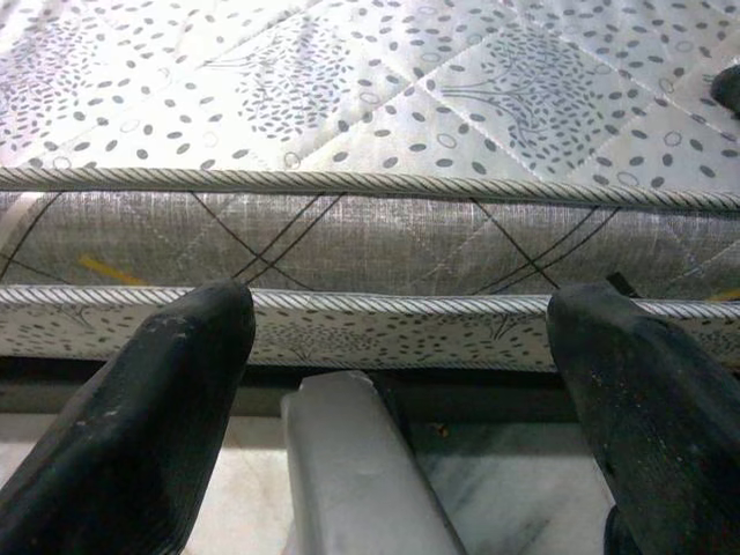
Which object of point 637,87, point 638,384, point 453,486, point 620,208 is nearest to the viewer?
point 638,384

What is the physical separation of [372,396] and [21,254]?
0.21 metres

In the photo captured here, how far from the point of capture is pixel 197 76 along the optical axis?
0.27m

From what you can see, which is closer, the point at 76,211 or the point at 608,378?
the point at 608,378

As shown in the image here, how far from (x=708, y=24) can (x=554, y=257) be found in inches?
7.18

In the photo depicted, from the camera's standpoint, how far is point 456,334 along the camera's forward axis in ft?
0.97

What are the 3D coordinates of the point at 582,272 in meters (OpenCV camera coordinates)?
(0.107, -0.004, 0.243)

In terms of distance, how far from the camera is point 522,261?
24.0 cm

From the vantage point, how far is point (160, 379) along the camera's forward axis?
0.203 ft

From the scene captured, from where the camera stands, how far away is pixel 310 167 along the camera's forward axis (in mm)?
238

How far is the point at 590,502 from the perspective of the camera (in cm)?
54.8

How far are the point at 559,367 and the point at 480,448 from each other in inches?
20.27

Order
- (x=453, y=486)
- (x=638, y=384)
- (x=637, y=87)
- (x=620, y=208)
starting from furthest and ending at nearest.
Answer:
(x=453, y=486) → (x=637, y=87) → (x=620, y=208) → (x=638, y=384)

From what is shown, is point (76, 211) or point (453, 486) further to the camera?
point (453, 486)

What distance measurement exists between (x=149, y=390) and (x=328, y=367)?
1.085 feet

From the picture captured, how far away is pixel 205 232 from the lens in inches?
9.42

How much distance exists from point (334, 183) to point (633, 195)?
0.475ft

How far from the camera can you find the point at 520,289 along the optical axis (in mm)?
252

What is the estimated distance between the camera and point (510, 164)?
23.6cm

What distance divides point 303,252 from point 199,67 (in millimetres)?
130

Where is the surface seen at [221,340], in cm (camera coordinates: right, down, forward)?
(-2.6, 1.1, 8.1)

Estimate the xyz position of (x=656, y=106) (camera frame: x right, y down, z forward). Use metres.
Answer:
(0.152, -0.093, 0.252)

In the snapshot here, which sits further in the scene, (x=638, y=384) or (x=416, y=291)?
(x=416, y=291)
